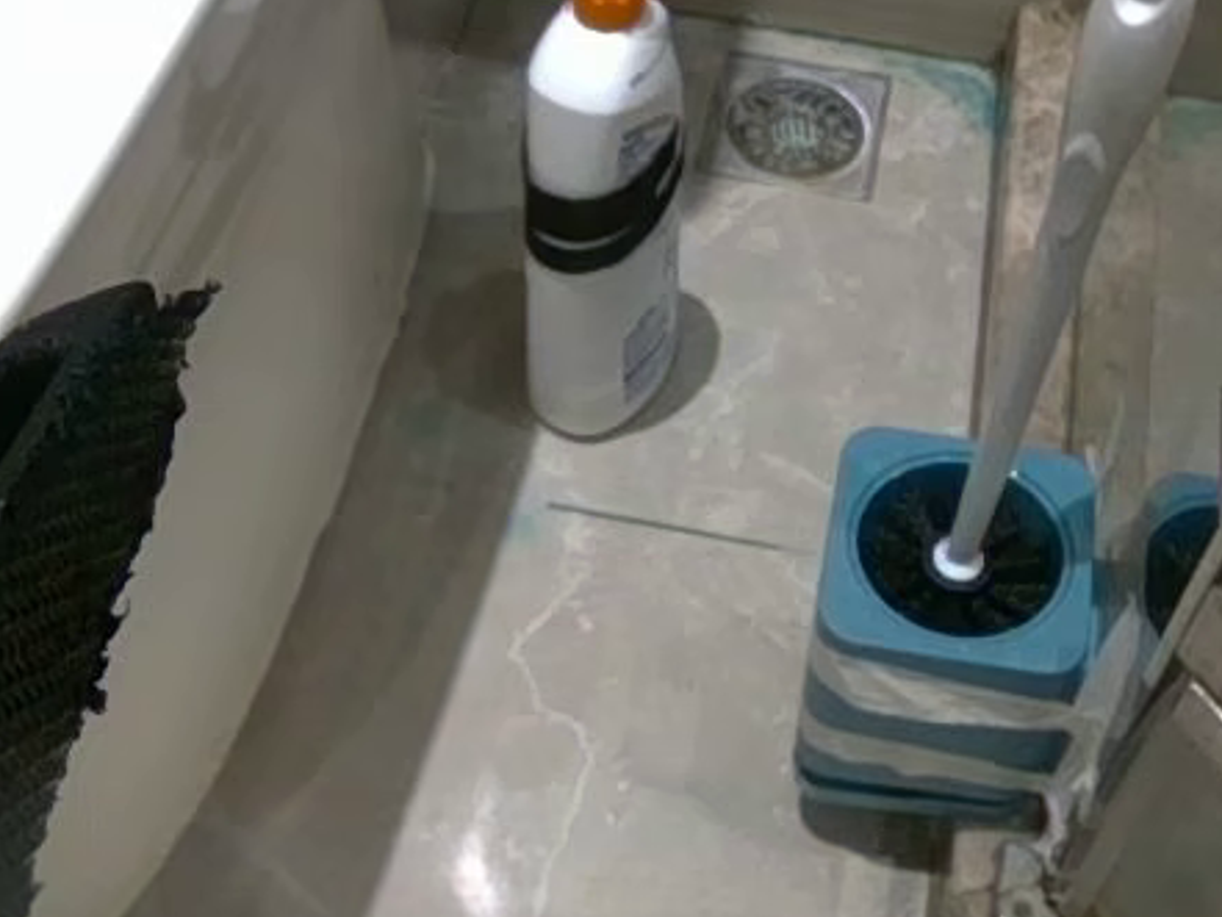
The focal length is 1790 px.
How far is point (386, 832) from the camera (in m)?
0.77
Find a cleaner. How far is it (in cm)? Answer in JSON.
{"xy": [605, 84], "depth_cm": 72.1}
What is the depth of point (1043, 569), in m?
0.66
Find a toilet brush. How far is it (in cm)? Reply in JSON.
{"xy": [962, 577], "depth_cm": 66.7}
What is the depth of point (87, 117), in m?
0.46
